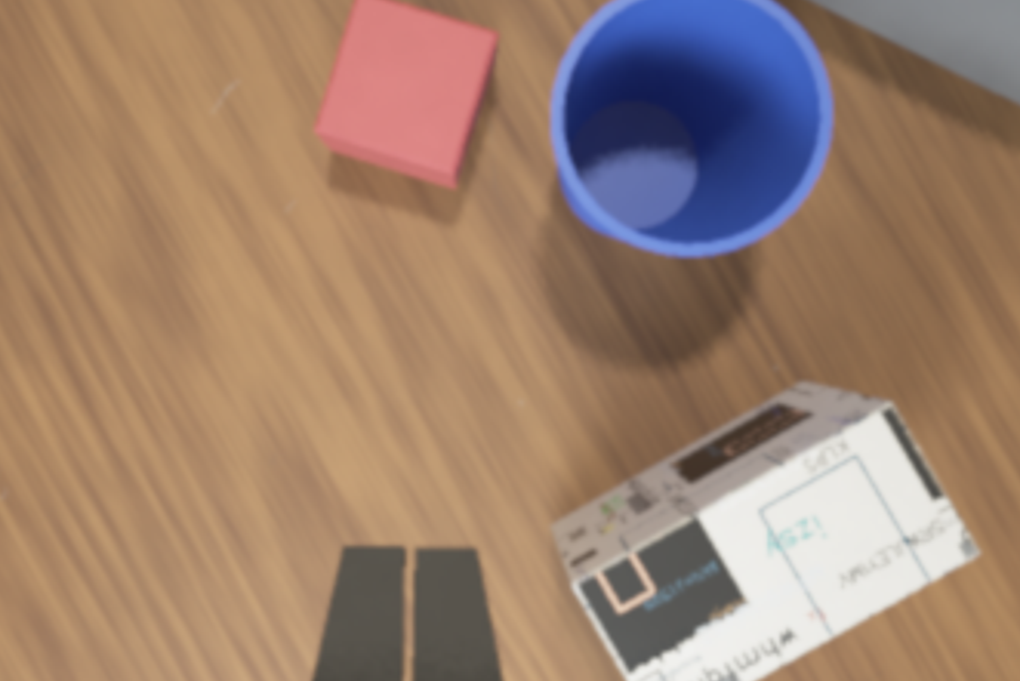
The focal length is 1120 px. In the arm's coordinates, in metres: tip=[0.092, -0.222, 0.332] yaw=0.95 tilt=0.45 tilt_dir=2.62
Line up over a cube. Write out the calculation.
Cube: at (408, 87)
Where the gripper would land: (447, 411)
Gap right in the picture ≈ -0.014 m
Gap up in the picture ≈ 0.111 m
Picture right, in the arm's axes = (cos(yaw), sin(yaw)) = (cos(0.95), sin(0.95)) = (0.582, 0.813)
Picture up, in the arm's axes = (-sin(yaw), cos(yaw)) = (-0.813, 0.582)
Move = gap right × picture right + gap up × picture up = -0.014 × (0.582, 0.813) + 0.111 × (-0.813, 0.582) = (-0.098, 0.053) m
Target = tip + move = (0.092, -0.222) + (-0.098, 0.053) = (-0.006, -0.169) m
Distance to move = √((-0.098)² + 0.053²) = 0.111 m
Lined up to begin with (within 0.02 m)? 0.111 ≥ 0.02, so no
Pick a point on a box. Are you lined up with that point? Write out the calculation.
Box: at (759, 543)
Where the gripper would land: (447, 411)
Gap right in the picture ≈ 0.092 m
Gap up in the picture ≈ -0.028 m
Picture right, in the arm's axes = (cos(yaw), sin(yaw)) = (cos(0.95), sin(0.95)) = (0.582, 0.813)
Picture up, in the arm's axes = (-sin(yaw), cos(yaw)) = (-0.813, 0.582)
Move = gap right × picture right + gap up × picture up = 0.092 × (0.582, 0.813) + (-0.028) × (-0.813, 0.582) = (0.076, 0.058) m
Target = tip + move = (0.092, -0.222) + (0.076, 0.058) = (0.168, -0.164) m
Distance to move = √(0.076² + 0.058²) = 0.096 m
Lined up (within 0.02 m)? 0.096 ≥ 0.02, so no
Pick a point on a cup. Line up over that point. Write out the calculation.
Cup: at (691, 118)
Where the gripper would land: (447, 411)
Gap right in the picture ≈ 0.084 m
Gap up in the picture ≈ 0.107 m
Picture right, in the arm's axes = (cos(yaw), sin(yaw)) = (cos(0.95), sin(0.95)) = (0.582, 0.813)
Picture up, in the arm's axes = (-sin(yaw), cos(yaw)) = (-0.813, 0.582)
Move = gap right × picture right + gap up × picture up = 0.084 × (0.582, 0.813) + 0.107 × (-0.813, 0.582) = (-0.038, 0.131) m
Target = tip + move = (0.092, -0.222) + (-0.038, 0.131) = (0.054, -0.091) m
Distance to move = √((-0.038)² + 0.131²) = 0.136 m
Lined up to begin with (within 0.02 m)? 0.136 ≥ 0.02, so no
